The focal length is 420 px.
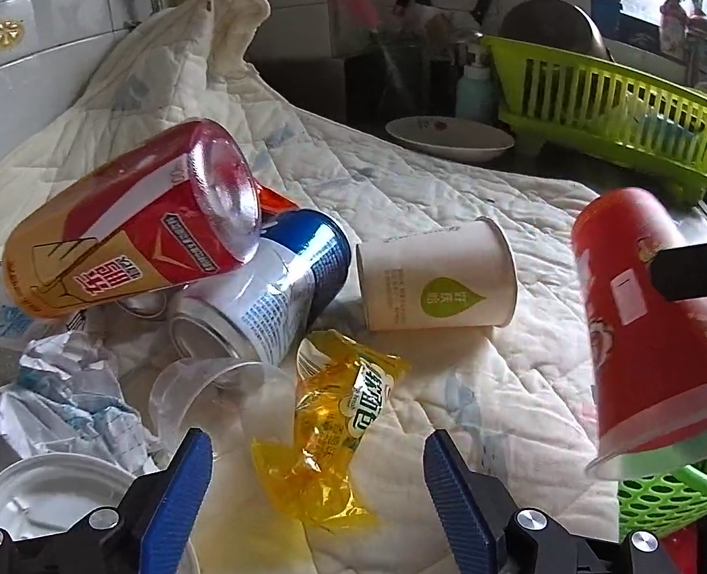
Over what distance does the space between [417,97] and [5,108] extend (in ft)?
2.19

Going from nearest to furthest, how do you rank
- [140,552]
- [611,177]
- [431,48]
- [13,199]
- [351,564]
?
[140,552]
[351,564]
[13,199]
[611,177]
[431,48]

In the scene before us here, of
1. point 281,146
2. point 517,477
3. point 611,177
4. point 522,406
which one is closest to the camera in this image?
point 517,477

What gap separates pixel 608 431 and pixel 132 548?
14.8 centimetres

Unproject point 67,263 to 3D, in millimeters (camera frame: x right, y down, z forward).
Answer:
(-133, -15, 162)

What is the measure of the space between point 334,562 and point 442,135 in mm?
603

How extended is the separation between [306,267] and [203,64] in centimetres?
31.7

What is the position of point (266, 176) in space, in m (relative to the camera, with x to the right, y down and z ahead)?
(-0.095, -0.125, 0.447)

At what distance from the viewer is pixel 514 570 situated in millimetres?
60

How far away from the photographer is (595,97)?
1.565ft

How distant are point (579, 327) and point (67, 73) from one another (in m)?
0.55

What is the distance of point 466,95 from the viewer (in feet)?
2.08

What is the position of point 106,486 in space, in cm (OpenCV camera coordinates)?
(-9.3, 7.4, 12.4)

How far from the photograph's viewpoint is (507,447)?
0.612ft

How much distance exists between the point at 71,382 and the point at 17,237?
0.09 metres

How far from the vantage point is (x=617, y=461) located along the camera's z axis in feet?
0.40

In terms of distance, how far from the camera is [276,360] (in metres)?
0.20

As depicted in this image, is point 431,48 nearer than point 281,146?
No

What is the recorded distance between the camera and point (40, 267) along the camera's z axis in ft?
0.54

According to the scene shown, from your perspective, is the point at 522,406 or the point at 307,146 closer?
the point at 522,406

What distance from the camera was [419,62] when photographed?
2.281ft

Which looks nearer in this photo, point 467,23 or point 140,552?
point 140,552

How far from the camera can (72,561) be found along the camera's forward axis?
49 millimetres
